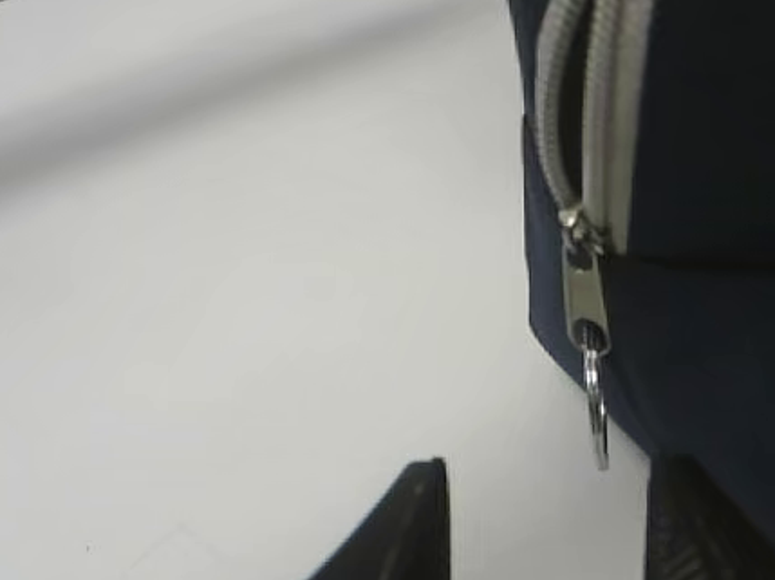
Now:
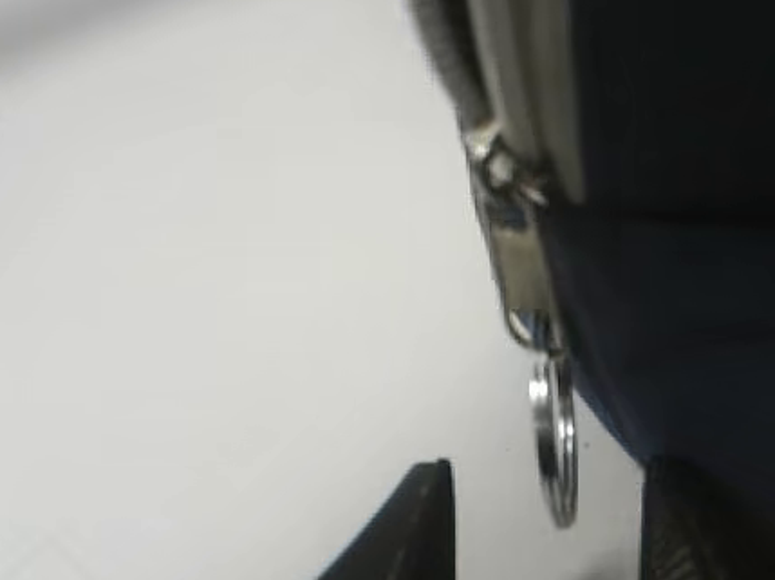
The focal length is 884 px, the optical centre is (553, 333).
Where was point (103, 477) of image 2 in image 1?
[218, 485]
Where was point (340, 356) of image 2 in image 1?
[403, 392]
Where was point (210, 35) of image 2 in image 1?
[271, 142]
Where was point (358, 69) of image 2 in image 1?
[400, 171]
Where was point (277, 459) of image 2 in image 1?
[359, 469]
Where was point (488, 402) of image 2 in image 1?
[524, 424]
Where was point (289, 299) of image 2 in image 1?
[358, 350]
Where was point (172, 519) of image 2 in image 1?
[278, 514]
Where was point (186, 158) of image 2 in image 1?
[261, 241]
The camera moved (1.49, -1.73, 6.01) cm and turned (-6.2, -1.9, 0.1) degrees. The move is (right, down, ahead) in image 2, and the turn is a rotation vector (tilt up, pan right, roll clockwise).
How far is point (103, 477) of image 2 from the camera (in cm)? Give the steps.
Match in image 1: (218, 485)
Lens distortion: small
With the camera's turn undone = (218, 485) rotated by (6.2, 1.9, -0.1) degrees = (255, 387)
Shift in x = 255 - 103 = 152 px
Pixels from centre = 255 - 553 = -298 px
Depth = (focal length * move right - pixels from centre * move ahead) / shift = (884 * 1.49 - (-298) * 6.01) / 152 = (1317.16 - (-1790.98)) / 152 = 3108.14 / 152 = 20.4 cm
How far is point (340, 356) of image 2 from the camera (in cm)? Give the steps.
Match in image 1: (403, 392)
Lens distortion: small
With the camera's turn undone = (403, 392) rotated by (6.2, 1.9, -0.1) degrees = (433, 296)
Shift in x = 433 - 340 = 93 px
Pixels from centre = 433 - 553 = -120 px
Depth = (focal length * move right - pixels from centre * move ahead) / shift = (884 * 1.49 - (-120) * 6.01) / 93 = (1317.16 - (-721.2)) / 93 = 2038.36 / 93 = 21.9 cm
